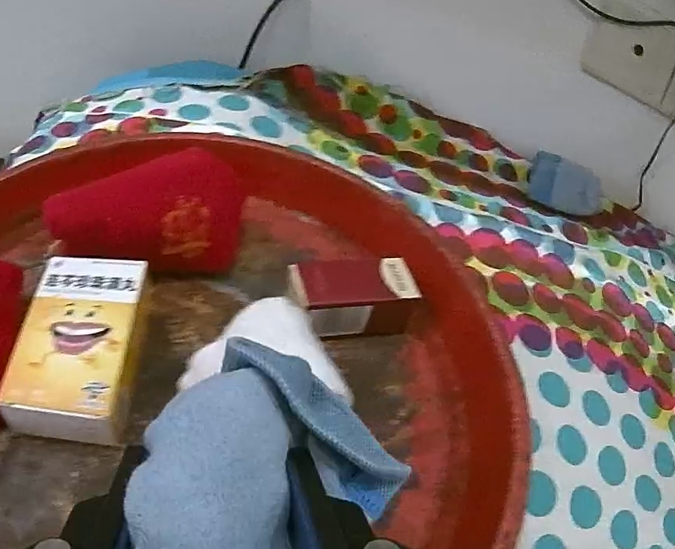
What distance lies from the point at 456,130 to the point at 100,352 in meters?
0.356

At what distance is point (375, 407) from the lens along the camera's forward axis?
225mm

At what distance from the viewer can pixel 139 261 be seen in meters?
0.217

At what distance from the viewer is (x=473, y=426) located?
22.0 centimetres

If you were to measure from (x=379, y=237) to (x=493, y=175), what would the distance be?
180mm

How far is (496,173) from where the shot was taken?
41.2 centimetres

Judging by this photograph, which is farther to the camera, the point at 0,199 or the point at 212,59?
the point at 212,59

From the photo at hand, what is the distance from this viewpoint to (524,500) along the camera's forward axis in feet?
0.550

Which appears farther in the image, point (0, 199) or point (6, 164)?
point (6, 164)

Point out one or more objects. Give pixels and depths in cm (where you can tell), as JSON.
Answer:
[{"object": "dark red box", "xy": [354, 294], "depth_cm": 23.3}, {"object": "white towel", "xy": [287, 337]}, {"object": "light blue towel", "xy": [216, 495]}, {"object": "yellow box", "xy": [78, 345], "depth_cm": 17.7}, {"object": "round red tray", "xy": [483, 337], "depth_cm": 23.0}]

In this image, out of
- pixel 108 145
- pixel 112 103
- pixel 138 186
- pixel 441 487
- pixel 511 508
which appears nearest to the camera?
pixel 511 508

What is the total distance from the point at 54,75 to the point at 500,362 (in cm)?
51.9

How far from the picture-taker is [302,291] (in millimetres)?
229

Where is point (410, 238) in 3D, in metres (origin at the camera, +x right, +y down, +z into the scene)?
(0.042, -0.020, 0.272)

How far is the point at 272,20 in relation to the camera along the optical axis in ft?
1.264

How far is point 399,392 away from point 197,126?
0.741 feet

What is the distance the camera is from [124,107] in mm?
330

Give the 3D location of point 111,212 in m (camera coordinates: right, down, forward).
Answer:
(-0.108, -0.032, 0.215)
